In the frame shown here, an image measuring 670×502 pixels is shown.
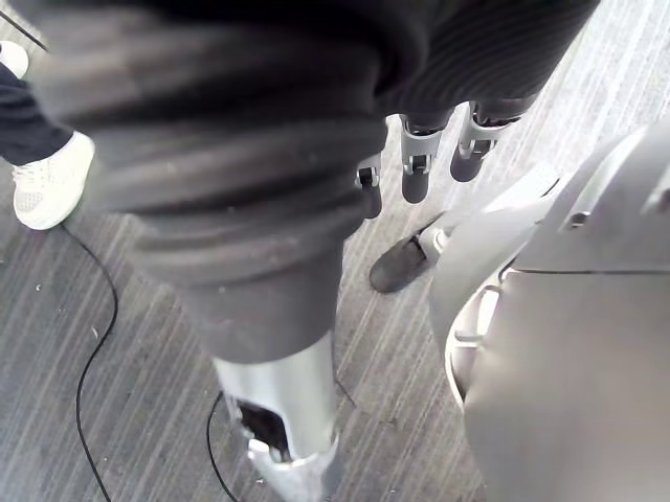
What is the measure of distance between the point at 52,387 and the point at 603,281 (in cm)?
87.7

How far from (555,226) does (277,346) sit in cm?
12.5

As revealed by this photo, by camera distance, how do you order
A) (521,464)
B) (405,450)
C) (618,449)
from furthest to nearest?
(405,450) > (521,464) > (618,449)

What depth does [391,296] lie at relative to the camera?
578mm

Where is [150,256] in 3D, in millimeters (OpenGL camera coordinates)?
(-29, 1, -51)

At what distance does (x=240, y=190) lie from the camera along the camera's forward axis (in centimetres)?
4.7

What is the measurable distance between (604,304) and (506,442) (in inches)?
2.28

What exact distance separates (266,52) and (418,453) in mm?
658

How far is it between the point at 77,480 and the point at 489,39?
3.014ft

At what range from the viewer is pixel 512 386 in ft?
0.38

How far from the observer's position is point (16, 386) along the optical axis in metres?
0.65

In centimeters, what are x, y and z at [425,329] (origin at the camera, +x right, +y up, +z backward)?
(17.7, -11.8, -57.0)

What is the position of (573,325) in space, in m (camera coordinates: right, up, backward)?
(0.073, -0.018, -0.094)

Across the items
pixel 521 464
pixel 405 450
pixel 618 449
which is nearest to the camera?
pixel 618 449

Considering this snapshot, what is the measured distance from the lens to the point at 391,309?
1.905 ft

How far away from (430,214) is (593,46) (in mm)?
431

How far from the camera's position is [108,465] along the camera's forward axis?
0.62 m

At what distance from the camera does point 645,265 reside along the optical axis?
7.9cm

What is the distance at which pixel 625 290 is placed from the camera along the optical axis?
8.2 centimetres

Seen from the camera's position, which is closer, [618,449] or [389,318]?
[618,449]

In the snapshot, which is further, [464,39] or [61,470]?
[61,470]

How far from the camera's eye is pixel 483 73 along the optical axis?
0.09m

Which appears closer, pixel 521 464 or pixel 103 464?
pixel 521 464
